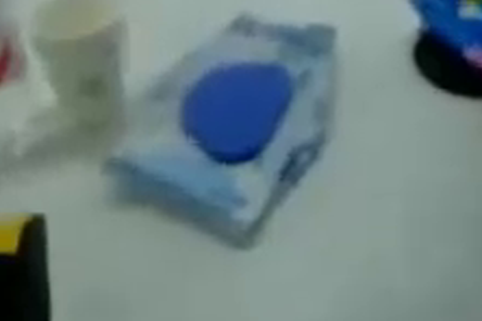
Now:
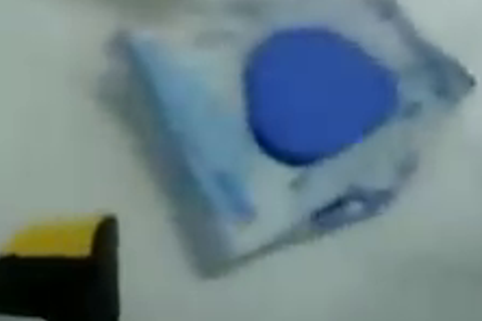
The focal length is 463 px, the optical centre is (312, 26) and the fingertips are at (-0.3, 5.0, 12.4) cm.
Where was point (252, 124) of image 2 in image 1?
[210, 153]
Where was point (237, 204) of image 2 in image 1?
[233, 199]
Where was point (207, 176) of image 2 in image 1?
[206, 195]
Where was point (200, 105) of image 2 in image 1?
[175, 163]
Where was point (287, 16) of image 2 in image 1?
[189, 77]
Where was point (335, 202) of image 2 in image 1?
[290, 160]
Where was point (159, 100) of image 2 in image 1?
[152, 175]
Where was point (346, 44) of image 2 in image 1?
[235, 66]
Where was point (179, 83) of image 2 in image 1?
[154, 161]
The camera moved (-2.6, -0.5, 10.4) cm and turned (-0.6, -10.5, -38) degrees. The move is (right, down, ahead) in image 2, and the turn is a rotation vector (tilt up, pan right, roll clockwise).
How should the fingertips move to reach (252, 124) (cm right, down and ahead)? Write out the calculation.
Match in image 1: (210, 153)
Lens distortion: small
Corrected for the turn = (210, 153) rotated by (0.6, 10.5, 38) degrees = (238, 84)
Shift in y = 84 − 124 = -40 px
Pixels from centre = 84 − 26 = 58 px
Depth = (focal length × move down − pixels from centre × move ahead) / shift = (463 × (-0.5) − 58 × 10.4) / (-40) = (-231.5 − 603.2) / (-40) = -834.7 / (-40) = 20.9 cm
Right of the camera = (x − centre x) × depth / focal length = (252 − 312) × 20.9 / 463 = -2.7 cm
Down from the camera = (y − centre y) × depth / focal length = (124 − 26) × 20.9 / 463 = 4.4 cm
From the fingertips = (right, down, depth) − fingertips = (-2.7, 4.4, 20.9) − (-0.3, 5.0, 12.4) = (-2.4, -0.6, 8.5) cm
Between the fingers? no
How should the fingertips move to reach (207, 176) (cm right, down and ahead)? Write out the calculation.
Match in image 1: (206, 195)
Lens distortion: large, but it mostly cancels out here
Corrected for the turn = (206, 195) rotated by (0.6, 10.5, 38) degrees = (211, 113)
Shift in y = 113 − 176 = -63 px
Pixels from centre = 113 − 26 = 87 px
Depth = (focal length × move down − pixels from centre × move ahead) / shift = (463 × (-0.5) − 87 × 10.4) / (-63) = (-231.5 − 904.8) / (-63) = -1136.3 / (-63) = 18.0 cm
Right of the camera ≈ -4.4 cm
Down from the camera ≈ 6.2 cm
From the fingertips = (right, down, depth) − fingertips = (-4.4, 6.2, 18.0) − (-0.3, 5.0, 12.4) = (-4.1, 1.2, 5.6) cm
Between the fingers? no
